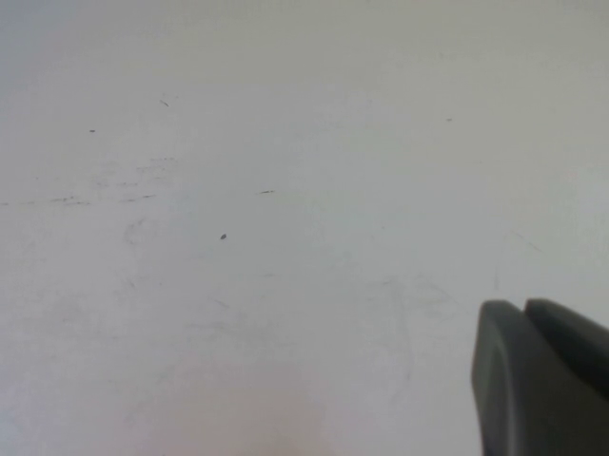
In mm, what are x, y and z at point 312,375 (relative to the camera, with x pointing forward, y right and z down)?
(286, 5, 67)

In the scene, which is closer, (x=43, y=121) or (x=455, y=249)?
(x=455, y=249)

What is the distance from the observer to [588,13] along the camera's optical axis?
55.1cm

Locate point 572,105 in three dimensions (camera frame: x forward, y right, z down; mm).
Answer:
(439, 203, -102)

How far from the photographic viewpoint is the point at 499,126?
1.402ft

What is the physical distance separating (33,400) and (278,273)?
0.143m

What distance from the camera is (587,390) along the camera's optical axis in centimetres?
8.2

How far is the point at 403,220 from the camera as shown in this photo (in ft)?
1.189

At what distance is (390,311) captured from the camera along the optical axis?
311mm

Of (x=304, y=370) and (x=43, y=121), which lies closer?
(x=304, y=370)

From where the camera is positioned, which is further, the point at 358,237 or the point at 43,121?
the point at 43,121

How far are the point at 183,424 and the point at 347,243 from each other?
0.143 m

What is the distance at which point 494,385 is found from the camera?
108 millimetres

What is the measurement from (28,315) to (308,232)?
17.0cm

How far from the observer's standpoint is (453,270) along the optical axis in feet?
1.078

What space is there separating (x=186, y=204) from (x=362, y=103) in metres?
0.172

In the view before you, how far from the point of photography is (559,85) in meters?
0.461

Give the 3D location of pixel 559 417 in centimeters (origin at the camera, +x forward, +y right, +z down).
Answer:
(7.4, 3.3, 2.3)

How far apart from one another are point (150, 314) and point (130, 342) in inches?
0.78

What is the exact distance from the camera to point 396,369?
0.284m

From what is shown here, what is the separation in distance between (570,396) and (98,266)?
0.320 meters
